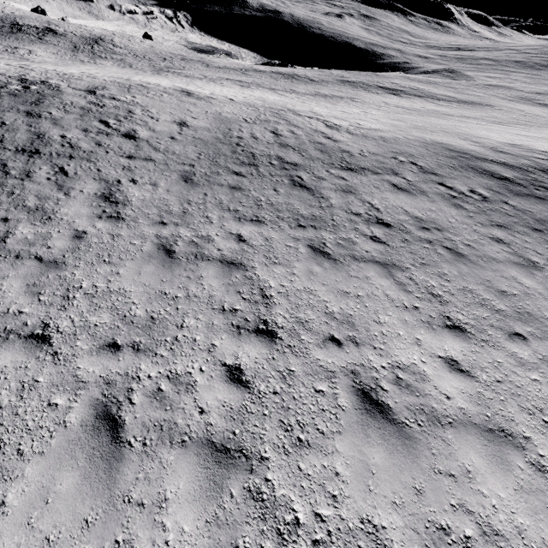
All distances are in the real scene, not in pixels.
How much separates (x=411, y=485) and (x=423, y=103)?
4649 centimetres

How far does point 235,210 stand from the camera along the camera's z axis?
28.9ft

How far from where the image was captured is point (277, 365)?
4.93m

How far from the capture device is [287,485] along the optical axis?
360 centimetres

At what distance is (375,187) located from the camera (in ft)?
35.3

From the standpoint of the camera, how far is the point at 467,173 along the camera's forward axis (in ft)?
41.5

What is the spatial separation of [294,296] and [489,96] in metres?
64.0

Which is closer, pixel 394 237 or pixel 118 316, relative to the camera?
pixel 118 316

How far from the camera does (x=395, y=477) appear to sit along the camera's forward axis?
12.3 ft

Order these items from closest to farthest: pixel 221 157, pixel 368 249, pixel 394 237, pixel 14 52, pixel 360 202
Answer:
pixel 368 249, pixel 394 237, pixel 360 202, pixel 221 157, pixel 14 52

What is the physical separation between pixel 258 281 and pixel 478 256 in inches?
258

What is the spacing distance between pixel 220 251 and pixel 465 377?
5.94m

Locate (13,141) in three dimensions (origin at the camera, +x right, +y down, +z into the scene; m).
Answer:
(-10.30, -5.23, 10.83)

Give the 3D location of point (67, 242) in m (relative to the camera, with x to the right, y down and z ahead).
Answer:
(-5.26, -0.79, 6.97)

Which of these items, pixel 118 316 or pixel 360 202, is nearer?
pixel 118 316

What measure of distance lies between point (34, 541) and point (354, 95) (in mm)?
46845

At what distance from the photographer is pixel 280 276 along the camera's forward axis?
6703 mm

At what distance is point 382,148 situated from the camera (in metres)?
14.4

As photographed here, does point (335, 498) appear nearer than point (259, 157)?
Yes

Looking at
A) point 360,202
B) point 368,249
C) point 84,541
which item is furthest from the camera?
point 360,202

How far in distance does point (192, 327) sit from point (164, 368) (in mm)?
929

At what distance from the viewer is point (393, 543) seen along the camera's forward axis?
325 centimetres

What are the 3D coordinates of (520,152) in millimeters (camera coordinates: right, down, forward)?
(14178, -6978, 15781)
